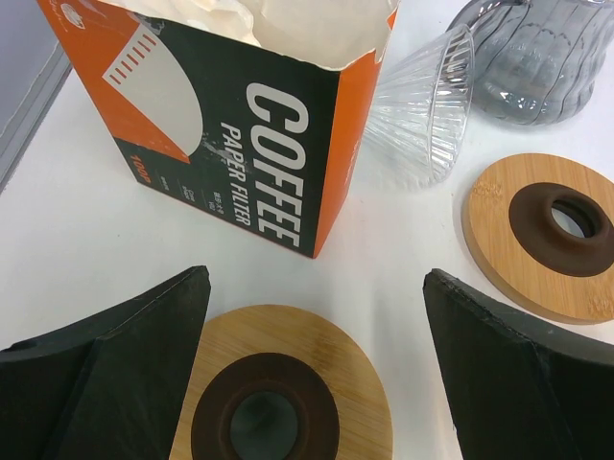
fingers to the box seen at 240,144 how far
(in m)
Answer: 0.072 metres
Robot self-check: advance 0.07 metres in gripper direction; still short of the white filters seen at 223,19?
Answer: Yes
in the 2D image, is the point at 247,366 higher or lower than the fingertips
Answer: Lower
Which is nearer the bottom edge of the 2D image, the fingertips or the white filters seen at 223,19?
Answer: The fingertips
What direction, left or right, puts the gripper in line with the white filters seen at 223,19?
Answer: Left
